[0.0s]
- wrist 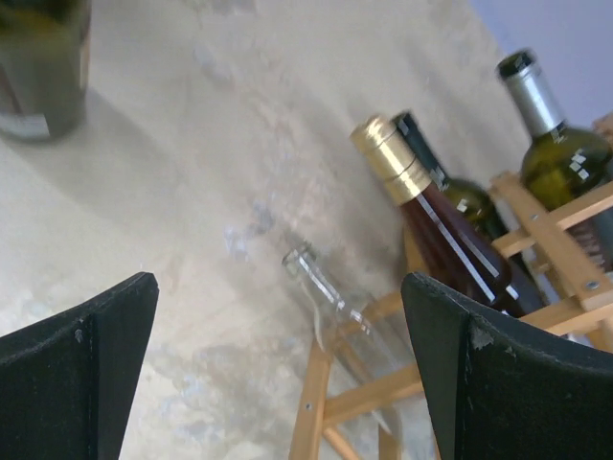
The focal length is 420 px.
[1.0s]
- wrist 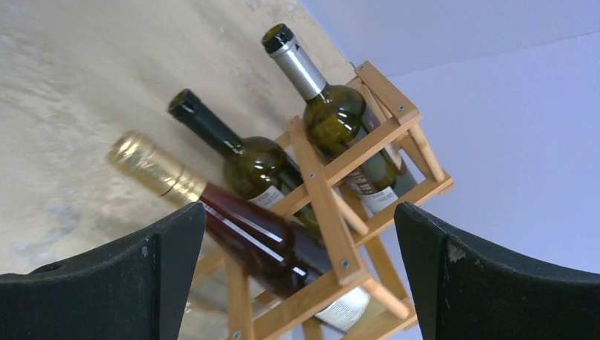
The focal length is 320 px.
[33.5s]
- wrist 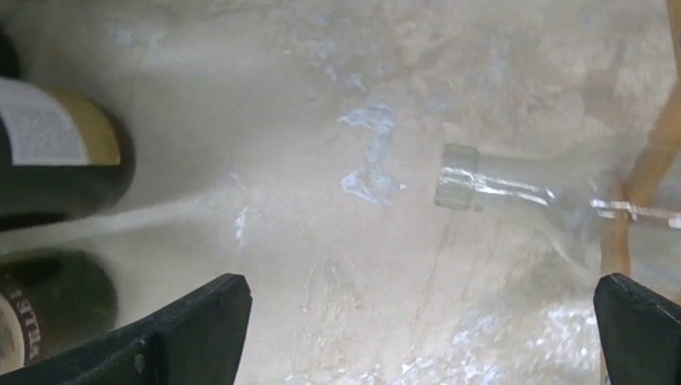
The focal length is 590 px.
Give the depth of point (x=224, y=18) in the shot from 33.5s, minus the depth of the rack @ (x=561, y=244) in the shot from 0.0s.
2.2 inches
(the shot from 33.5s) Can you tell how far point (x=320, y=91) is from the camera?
13.8 inches
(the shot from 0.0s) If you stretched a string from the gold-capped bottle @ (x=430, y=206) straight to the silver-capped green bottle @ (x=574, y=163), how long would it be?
6.3 inches
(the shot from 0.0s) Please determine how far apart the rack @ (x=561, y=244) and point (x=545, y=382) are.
10.7 inches
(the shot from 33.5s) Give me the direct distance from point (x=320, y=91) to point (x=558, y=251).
6.6 inches
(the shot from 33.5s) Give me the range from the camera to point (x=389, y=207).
13.6 inches
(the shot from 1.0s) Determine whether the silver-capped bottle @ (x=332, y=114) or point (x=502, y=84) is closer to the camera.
the silver-capped bottle @ (x=332, y=114)
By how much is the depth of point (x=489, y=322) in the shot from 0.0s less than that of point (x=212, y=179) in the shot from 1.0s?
12.1 inches
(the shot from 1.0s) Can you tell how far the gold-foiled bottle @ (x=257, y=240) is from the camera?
10.3 inches
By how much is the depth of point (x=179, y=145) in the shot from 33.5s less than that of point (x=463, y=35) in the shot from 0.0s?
7.4 inches
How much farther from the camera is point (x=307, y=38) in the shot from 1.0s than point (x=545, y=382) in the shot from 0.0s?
18.2 inches
